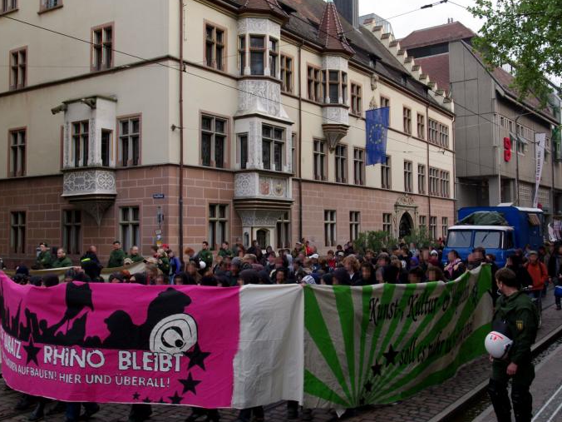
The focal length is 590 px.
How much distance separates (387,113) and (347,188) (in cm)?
430

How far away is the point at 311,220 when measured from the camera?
27.3 m

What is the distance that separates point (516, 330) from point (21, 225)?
23105mm

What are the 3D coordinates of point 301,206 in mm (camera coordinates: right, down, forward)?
(913, -223, 26639)

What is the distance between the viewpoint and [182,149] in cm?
2034

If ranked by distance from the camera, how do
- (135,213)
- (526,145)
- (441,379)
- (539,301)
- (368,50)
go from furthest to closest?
(526,145) > (368,50) > (135,213) > (539,301) > (441,379)

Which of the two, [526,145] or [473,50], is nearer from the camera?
[473,50]

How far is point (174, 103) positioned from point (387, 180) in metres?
18.0

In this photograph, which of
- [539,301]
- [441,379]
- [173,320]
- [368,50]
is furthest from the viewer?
[368,50]

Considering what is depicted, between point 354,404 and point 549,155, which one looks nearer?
point 354,404

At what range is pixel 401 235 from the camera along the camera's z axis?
122 ft

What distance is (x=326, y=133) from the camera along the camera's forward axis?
94.1 feet

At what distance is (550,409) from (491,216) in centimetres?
1685

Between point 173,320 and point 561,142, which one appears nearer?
point 173,320

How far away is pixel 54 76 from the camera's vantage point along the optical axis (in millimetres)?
23478

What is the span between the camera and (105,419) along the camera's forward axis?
700 centimetres

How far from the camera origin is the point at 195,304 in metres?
6.57

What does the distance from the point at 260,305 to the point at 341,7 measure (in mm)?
36390

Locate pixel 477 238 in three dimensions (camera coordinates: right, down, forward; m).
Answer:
(6.74, 0.94, 20.37)

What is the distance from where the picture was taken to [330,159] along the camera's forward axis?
95.6 feet

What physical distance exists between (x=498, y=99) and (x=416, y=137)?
12.3 meters

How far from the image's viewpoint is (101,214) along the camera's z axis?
71.0 feet

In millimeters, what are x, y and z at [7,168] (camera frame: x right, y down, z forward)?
(-11579, -1792, 25179)
